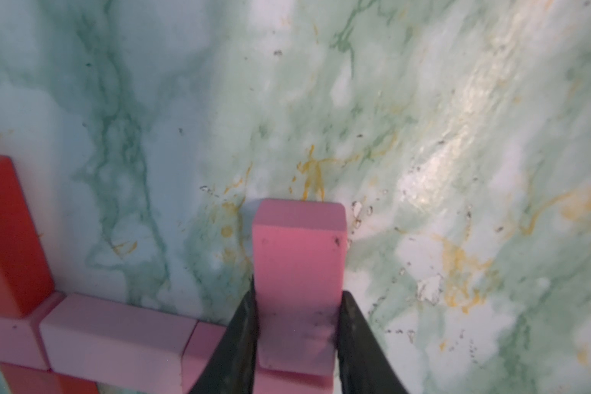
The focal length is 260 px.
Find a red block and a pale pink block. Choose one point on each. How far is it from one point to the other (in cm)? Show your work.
Red block: pixel (37, 386), depth ≈ 11.7 cm
Pale pink block: pixel (119, 344), depth ≈ 10.2 cm
Offset across the image ≈ 5.4 cm
Depth offset = 11.7 − 10.2 = 1.5 cm
Distance = √(offset across the image² + depth offset²) = √(5.4² + 1.5²) = 5.6 cm
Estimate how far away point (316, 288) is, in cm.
8.3
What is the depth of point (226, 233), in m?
0.10
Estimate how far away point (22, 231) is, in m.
0.10
